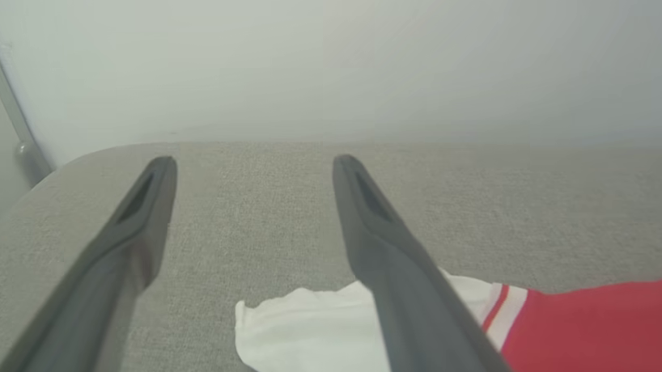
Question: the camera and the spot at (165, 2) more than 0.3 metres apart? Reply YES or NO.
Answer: YES

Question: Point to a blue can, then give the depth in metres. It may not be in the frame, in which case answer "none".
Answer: none

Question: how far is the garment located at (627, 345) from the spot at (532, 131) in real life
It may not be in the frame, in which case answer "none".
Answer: 0.455 metres

